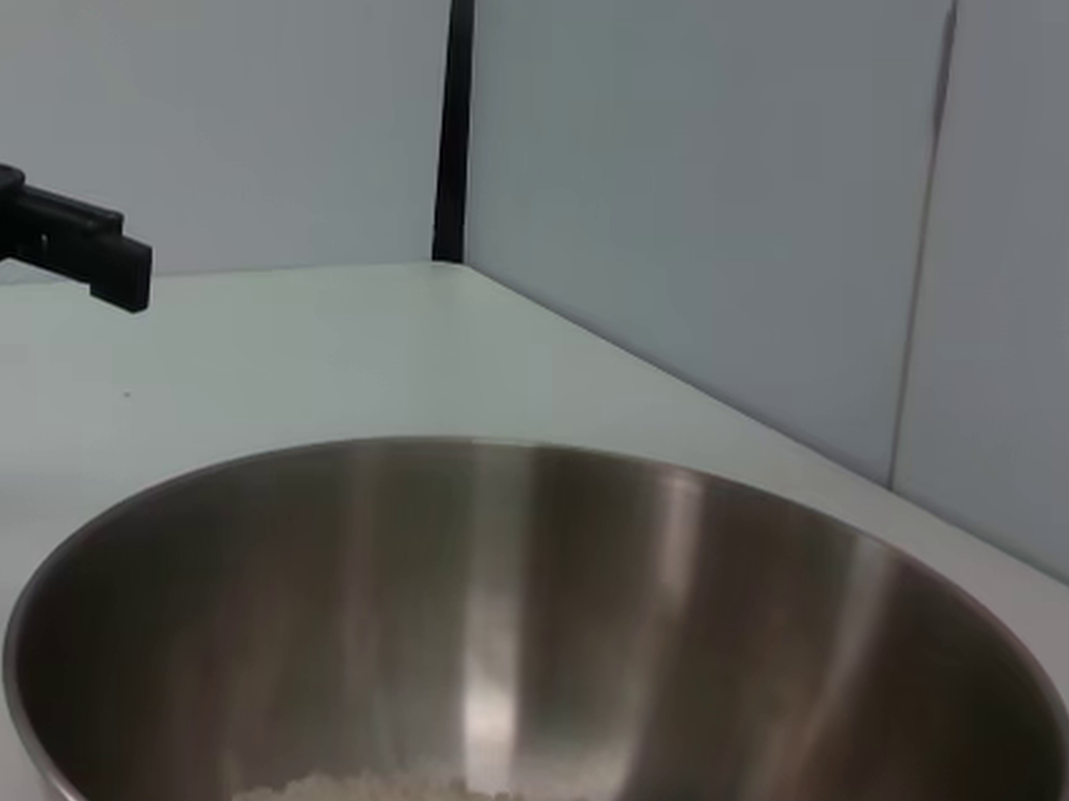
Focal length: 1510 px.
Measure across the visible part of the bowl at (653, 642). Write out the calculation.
Real size ≈ 21.7 cm
Edges: (11, 631), (1005, 631)
Apparent size = 1005 − 11 = 994 px
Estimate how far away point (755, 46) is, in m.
0.71
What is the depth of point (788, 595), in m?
0.39
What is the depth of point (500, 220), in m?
0.96
